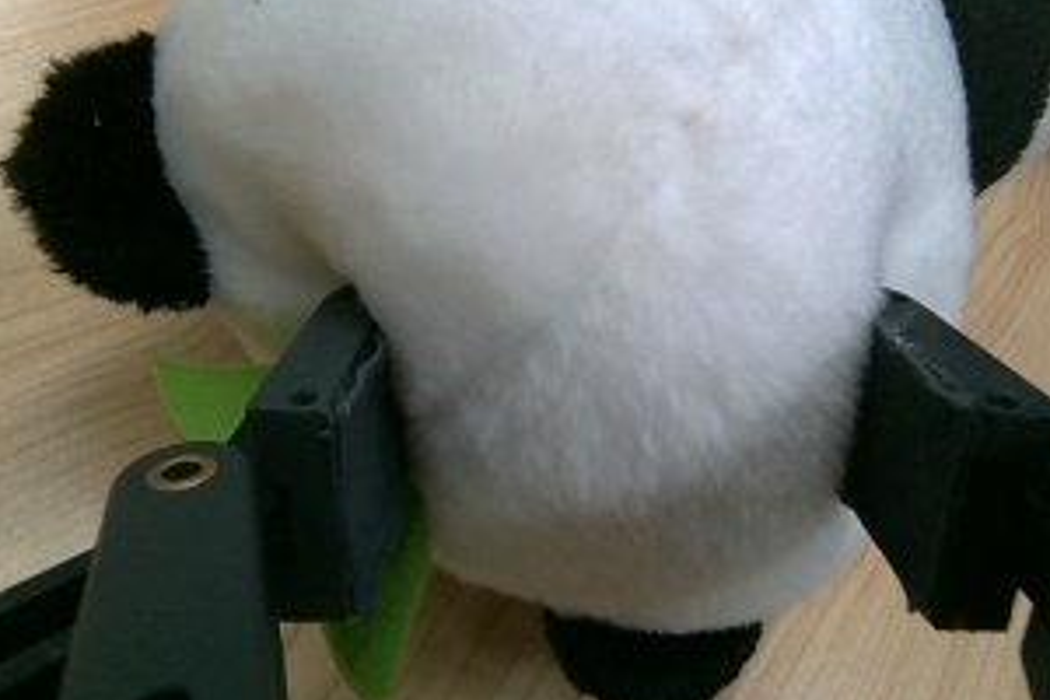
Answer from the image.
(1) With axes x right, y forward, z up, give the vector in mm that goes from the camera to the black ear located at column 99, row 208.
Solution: (-62, 108, 16)
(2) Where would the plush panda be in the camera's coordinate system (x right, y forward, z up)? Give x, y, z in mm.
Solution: (10, 83, 21)
